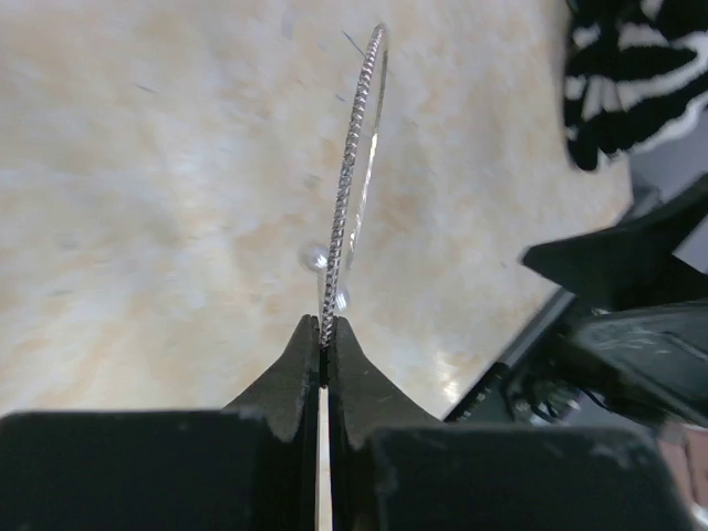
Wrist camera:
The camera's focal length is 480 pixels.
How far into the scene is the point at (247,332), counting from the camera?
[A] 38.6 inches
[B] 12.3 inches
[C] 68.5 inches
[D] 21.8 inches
[B]

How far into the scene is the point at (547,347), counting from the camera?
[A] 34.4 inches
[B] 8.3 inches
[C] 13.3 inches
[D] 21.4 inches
[D]

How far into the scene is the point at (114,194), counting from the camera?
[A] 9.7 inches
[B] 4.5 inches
[A]

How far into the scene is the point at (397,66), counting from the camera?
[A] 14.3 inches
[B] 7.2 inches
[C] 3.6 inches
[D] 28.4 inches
[A]

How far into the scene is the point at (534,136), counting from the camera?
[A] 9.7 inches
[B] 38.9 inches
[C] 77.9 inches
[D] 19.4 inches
[D]

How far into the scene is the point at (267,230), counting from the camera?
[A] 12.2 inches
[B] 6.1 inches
[A]

